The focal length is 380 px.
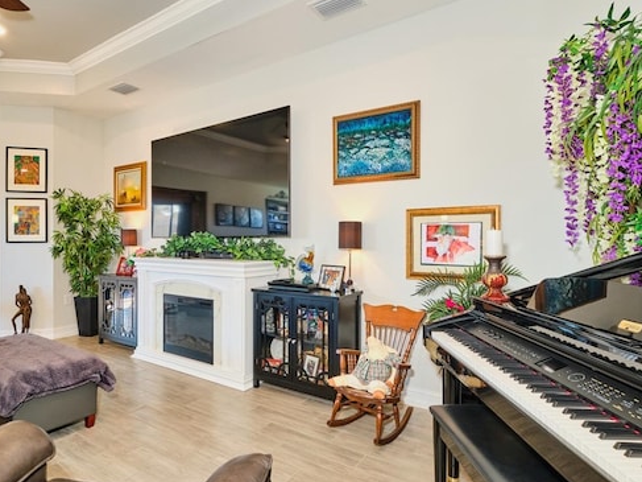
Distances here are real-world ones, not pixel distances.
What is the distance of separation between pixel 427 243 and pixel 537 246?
0.68m

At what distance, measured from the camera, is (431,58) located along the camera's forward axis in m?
2.83

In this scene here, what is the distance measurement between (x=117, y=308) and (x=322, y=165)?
2895mm

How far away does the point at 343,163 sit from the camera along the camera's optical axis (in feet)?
10.5

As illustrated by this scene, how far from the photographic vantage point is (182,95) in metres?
4.29

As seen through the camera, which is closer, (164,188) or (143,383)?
(143,383)

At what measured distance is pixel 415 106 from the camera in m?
2.88

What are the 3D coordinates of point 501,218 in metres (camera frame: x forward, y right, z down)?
(2.60, 1.19, -0.15)

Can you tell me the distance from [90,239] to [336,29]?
3847 mm

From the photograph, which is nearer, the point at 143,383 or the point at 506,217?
the point at 506,217

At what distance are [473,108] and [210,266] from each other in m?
2.40

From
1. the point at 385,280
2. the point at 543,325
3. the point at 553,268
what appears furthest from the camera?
the point at 385,280

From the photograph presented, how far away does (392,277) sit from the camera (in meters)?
3.00

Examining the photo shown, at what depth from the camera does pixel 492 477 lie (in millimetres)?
1170

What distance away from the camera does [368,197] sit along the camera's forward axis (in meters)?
3.11

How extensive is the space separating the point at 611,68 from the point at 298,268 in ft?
7.81

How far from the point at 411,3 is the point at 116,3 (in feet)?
7.71

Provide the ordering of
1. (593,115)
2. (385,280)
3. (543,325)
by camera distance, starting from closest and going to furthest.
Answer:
(543,325), (593,115), (385,280)

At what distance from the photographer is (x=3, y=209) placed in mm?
4528

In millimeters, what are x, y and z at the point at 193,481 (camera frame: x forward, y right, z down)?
(1928, -652, 1217)

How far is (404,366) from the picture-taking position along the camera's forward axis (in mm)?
2437

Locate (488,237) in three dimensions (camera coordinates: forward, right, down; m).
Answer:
(2.17, 0.92, -0.02)

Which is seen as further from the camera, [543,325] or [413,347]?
[413,347]
